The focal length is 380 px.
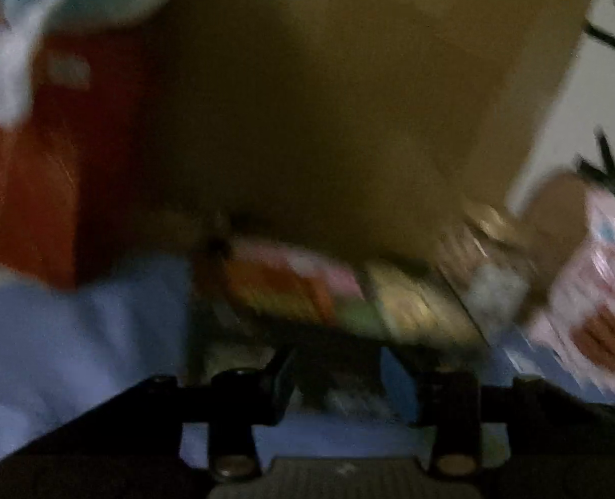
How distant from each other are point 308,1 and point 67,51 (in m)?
0.206

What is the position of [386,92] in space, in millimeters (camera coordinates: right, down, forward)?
(71, -149, 327)

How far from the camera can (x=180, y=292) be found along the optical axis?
0.303m

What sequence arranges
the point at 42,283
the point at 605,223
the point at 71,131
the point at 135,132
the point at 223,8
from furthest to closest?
1. the point at 605,223
2. the point at 135,132
3. the point at 223,8
4. the point at 42,283
5. the point at 71,131

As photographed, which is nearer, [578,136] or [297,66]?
[297,66]

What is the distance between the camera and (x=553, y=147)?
1.193 feet

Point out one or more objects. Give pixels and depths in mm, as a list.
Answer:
- red carton (34, 162): 207 mm
- brown cardboard box (361, 87): 323 mm

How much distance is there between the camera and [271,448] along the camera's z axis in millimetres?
206

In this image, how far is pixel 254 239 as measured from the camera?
1.007ft

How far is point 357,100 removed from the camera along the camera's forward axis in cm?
33.0

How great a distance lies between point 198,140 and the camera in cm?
33.9

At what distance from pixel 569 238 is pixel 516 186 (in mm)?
112

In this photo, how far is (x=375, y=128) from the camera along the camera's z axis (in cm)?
34.6

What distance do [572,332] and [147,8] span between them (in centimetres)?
57.8

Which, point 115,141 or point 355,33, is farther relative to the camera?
point 355,33

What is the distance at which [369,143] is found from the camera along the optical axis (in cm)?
35.4

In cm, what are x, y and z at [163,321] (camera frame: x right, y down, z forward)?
(-11.1, 5.3, 26.8)

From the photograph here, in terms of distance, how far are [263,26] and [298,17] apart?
0.102ft
